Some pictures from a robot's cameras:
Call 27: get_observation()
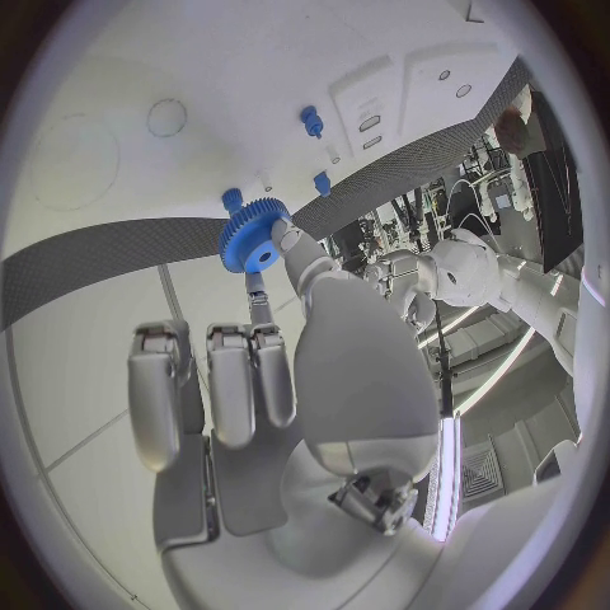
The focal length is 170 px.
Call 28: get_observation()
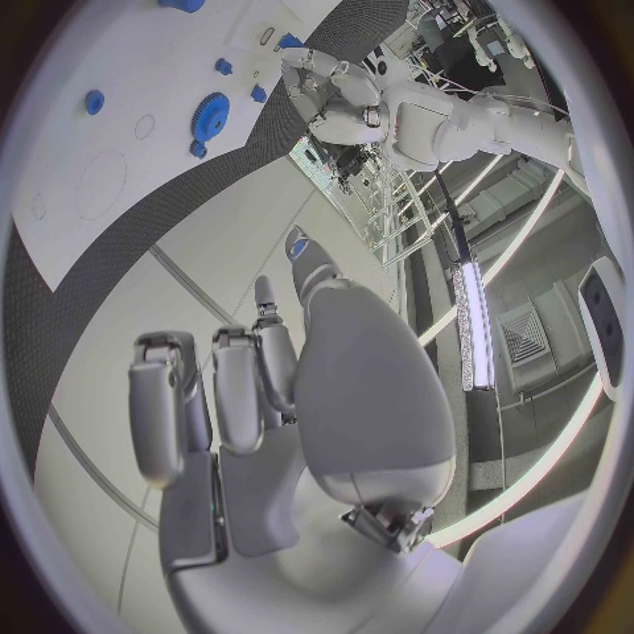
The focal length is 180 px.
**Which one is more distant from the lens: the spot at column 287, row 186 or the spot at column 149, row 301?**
The spot at column 287, row 186

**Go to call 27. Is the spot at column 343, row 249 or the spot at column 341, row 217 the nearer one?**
The spot at column 341, row 217

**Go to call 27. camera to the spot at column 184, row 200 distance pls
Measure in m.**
Around 0.129 m

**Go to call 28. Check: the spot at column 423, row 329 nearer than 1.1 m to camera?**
No

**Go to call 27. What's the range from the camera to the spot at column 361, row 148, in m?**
Around 0.171 m

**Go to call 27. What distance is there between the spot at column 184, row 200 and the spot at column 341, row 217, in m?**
Around 0.441 m

